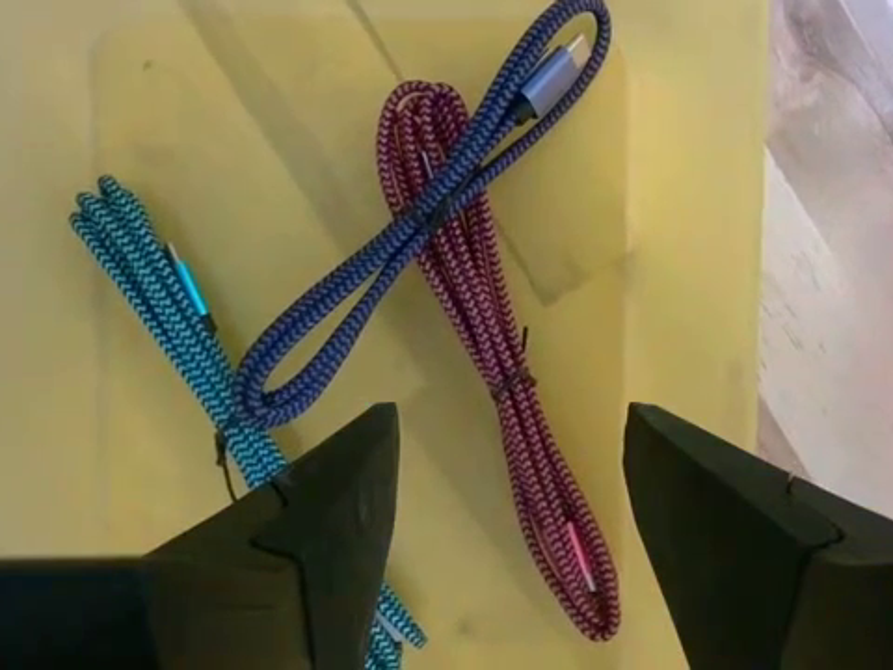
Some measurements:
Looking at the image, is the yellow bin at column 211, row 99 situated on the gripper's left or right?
Hmm, left.
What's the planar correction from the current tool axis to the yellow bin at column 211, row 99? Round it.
Move 4 in to the left and 2 in up.
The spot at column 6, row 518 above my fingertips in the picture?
No.
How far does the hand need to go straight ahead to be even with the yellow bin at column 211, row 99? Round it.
Roughly 4 in ahead of the tips.
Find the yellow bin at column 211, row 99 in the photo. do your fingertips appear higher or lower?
The fingertips are lower in the photo.
